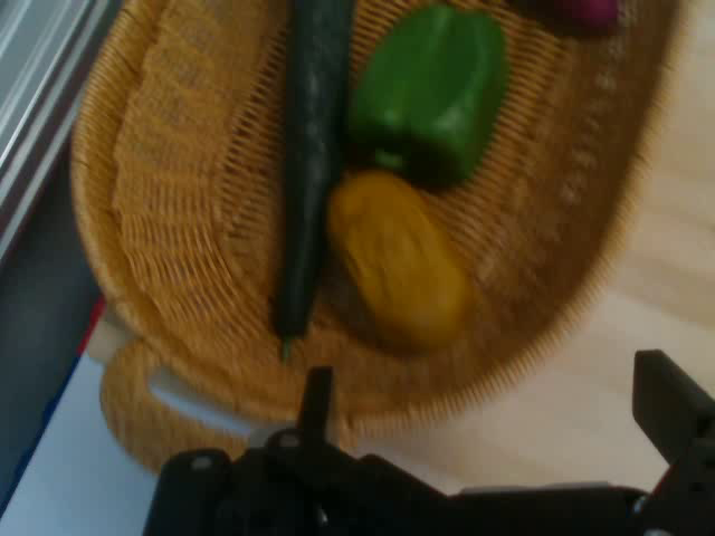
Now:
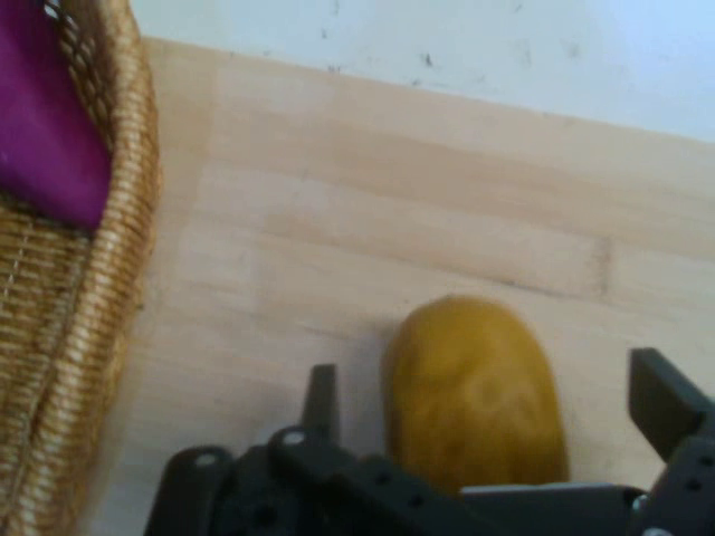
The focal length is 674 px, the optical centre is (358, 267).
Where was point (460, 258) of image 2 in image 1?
out of view
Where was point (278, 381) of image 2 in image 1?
[699, 145]
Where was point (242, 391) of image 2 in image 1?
[674, 148]
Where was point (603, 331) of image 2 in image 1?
out of view
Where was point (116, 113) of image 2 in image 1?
out of view
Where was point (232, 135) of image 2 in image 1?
out of view
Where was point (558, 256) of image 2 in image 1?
out of view
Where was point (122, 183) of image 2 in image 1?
out of view
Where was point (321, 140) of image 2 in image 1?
out of view
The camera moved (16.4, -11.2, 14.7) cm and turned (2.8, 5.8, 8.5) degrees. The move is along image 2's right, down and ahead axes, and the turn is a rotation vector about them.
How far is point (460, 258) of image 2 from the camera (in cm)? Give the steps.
In image 1: out of view, so can't triangulate
Estimated depth ~ 25.2 cm
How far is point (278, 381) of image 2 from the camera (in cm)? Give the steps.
In image 1: (699, 145)
Lens distortion: small
Without the rotation = (699, 145) rotated by (-2.8, -5.8, -8.5) degrees = (597, 142)
Parallax in x = 597 - 278 = 319 px
Pixels from centre = 597 - 358 = 239 px
Depth = (focal length * move right - pixels from centre * move ahead) / parallax = (674 * 16.4 - 239 * 14.7) / 319 = (11053.6 - 3513.3) / 319 = 7540.3 / 319 = 23.6 cm
